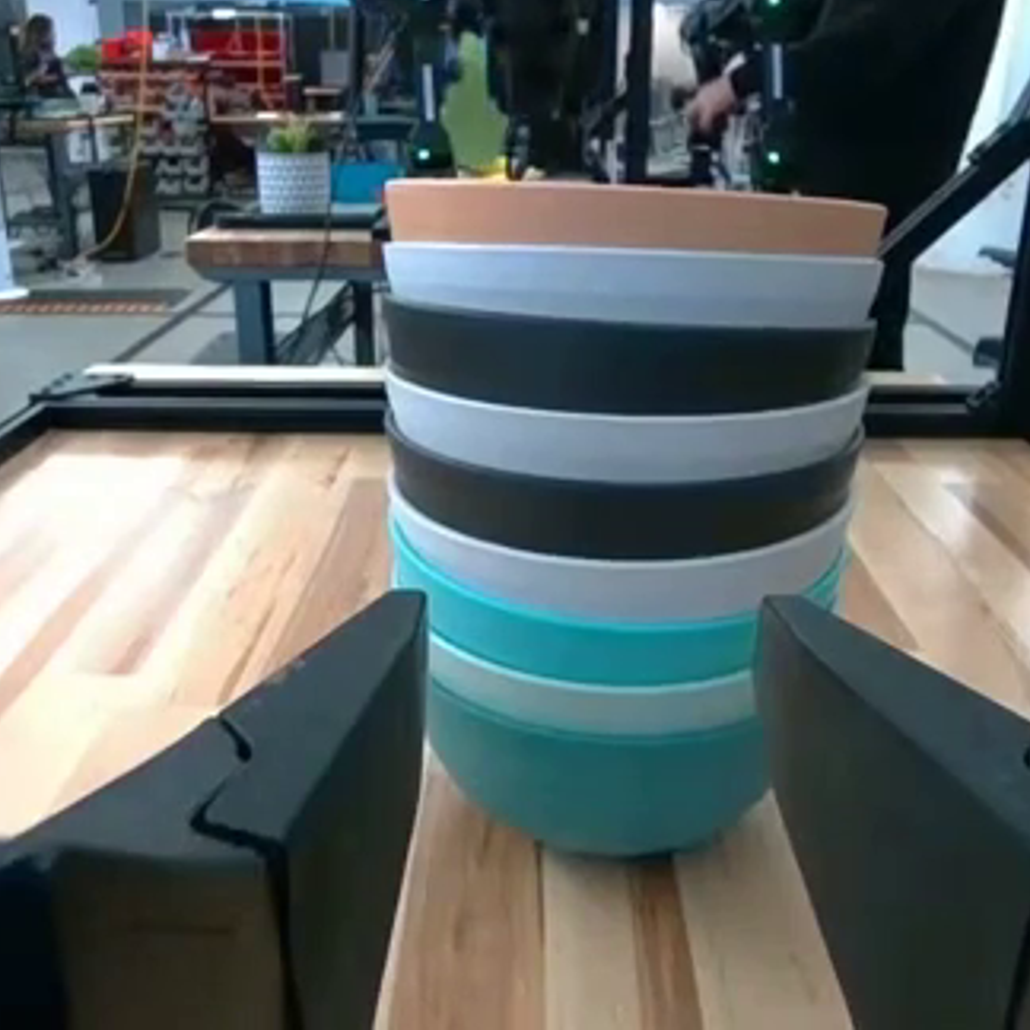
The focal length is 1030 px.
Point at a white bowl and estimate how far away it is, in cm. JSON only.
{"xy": [611, 284], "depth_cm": 24.0}
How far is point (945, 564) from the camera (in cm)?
56.3
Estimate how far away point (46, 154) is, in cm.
543.6
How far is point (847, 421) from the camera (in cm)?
28.0
